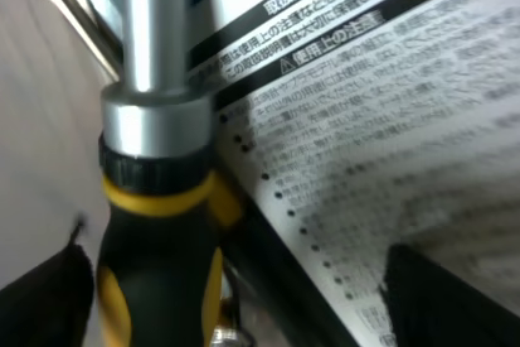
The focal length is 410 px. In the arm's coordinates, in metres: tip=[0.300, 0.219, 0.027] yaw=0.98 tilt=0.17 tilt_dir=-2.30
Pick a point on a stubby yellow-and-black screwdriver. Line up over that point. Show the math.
Stubby yellow-and-black screwdriver: at (159, 270)
Where the gripper would land: (246, 228)
Offset right in the image ≈ -0.013 m
Offset up in the image ≈ 0.009 m, ignoring height (the point only appears below the landing spot because of the viewpoint)
Image right, in the arm's axes = (cos(yaw), sin(yaw)) = (cos(0.98), sin(0.98)) = (0.557, 0.830)
Image up, in the arm's axes = (-sin(yaw), cos(yaw)) = (-0.830, 0.557)
Move = offset right × image right + offset up × image up = -0.013 × (0.557, 0.830) + 0.009 × (-0.830, 0.557) = (-0.015, -0.006) m
New position = tip + move = (0.300, 0.219) + (-0.015, -0.006) = (0.285, 0.213) m
Length of the move = √((-0.015)² + (-0.006)²) = 0.016 m
Lined up before the move (within 0.02 m)? 0.016 < 0.02, so yes
